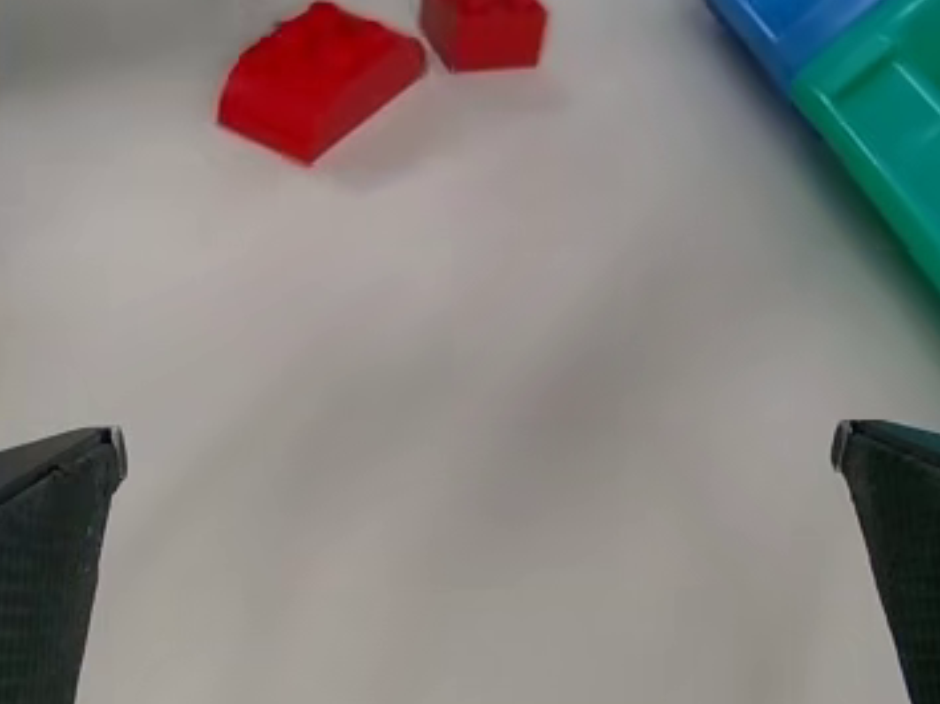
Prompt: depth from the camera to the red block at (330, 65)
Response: 28.4 cm

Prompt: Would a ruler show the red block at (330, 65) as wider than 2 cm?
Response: yes

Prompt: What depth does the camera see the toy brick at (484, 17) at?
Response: 31.4 cm

